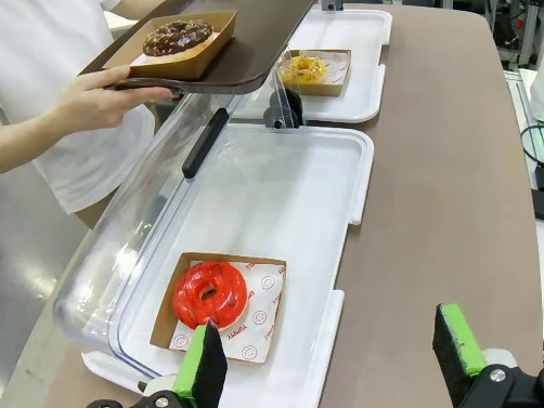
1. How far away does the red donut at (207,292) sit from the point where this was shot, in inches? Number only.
18.0
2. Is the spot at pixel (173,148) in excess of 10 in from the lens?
Yep.
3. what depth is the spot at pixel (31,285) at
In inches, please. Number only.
65.8
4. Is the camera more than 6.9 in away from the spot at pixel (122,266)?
Yep.
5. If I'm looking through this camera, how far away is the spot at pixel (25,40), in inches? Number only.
20.8
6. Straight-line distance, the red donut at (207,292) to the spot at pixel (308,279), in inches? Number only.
4.9
